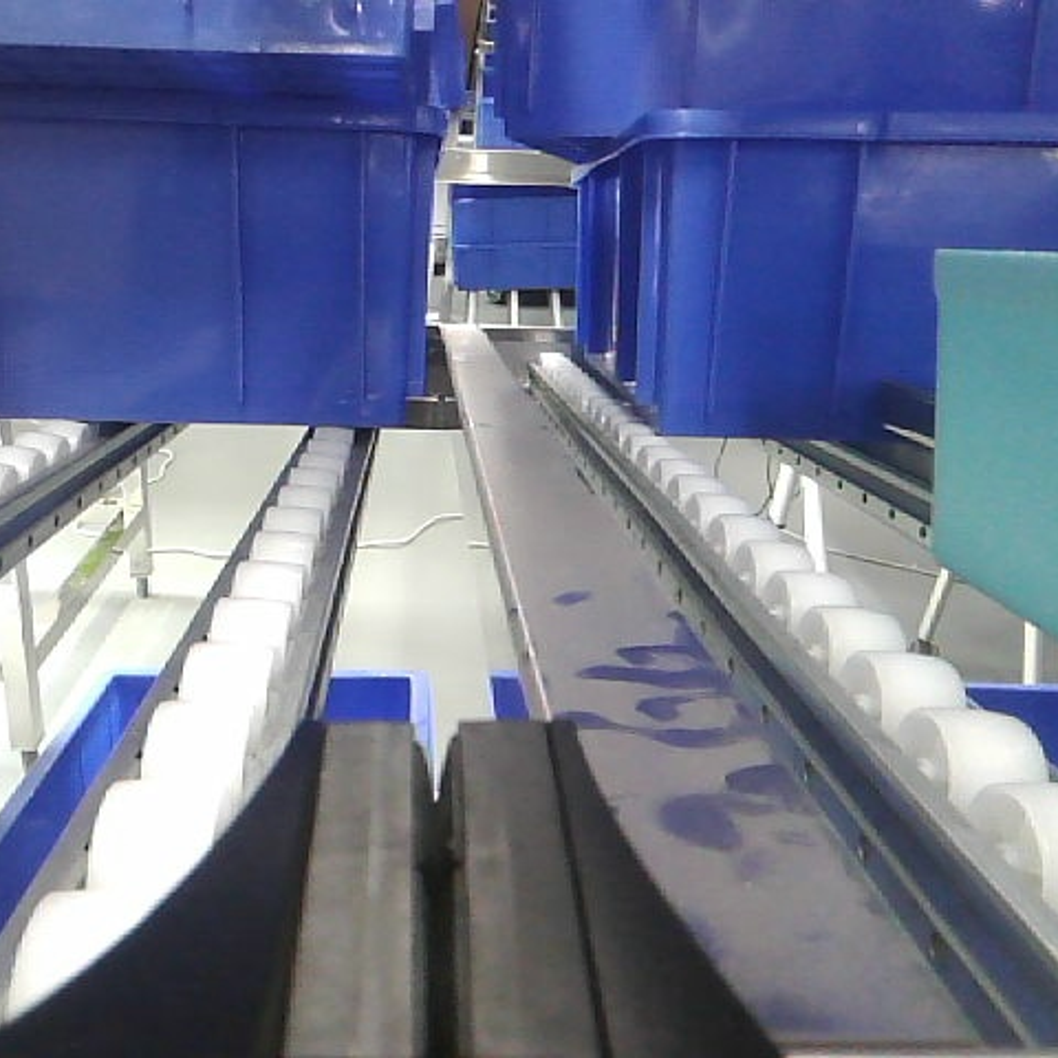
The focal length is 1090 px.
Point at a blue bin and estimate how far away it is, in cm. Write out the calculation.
Location: (772, 287)
Endpoints: (860, 437), (864, 118)
Span in pixels = √((864 - 860)² + (437 - 118)²) = 319 px
Actual span ≈ 16.3 cm
Depth = focal length · actual span / span in pixels = 1090 · 16.3 / 319 = 55.7 cm
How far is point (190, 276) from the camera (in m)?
0.580
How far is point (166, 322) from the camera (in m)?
0.588
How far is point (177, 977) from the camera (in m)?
0.071
